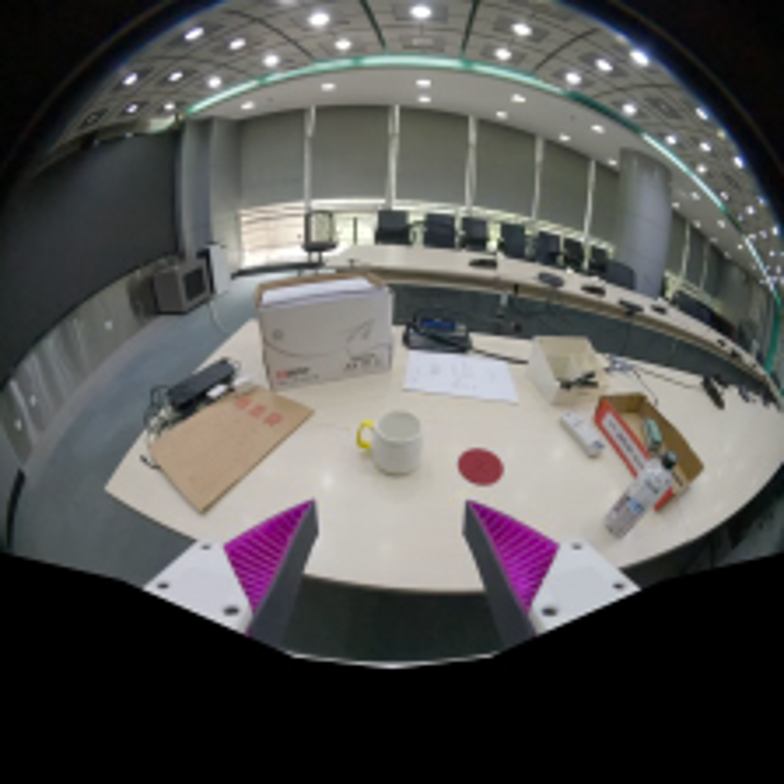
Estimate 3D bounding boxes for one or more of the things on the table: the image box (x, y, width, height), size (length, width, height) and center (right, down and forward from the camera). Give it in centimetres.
white mug: [357, 410, 67, 66]; [10.5, 9.7, 8.6]; [-0.2, 9.1, 54.0] cm

